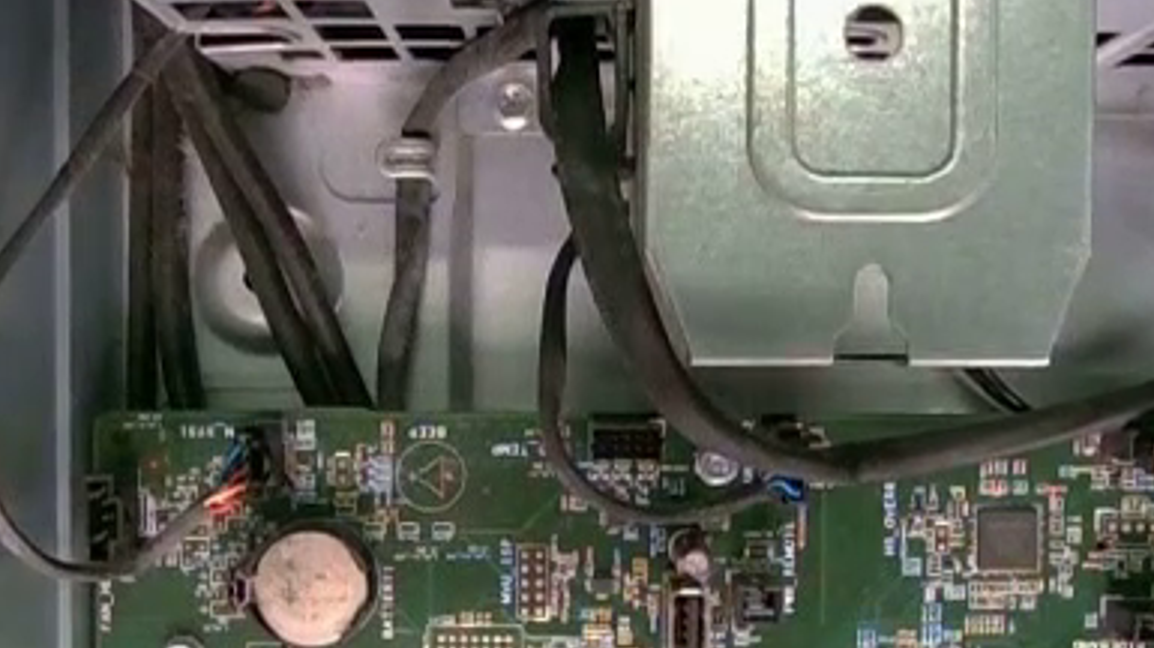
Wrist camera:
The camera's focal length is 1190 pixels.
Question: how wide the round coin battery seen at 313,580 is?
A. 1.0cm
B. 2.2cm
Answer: B.

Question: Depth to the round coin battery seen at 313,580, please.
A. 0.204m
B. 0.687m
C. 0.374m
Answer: A.

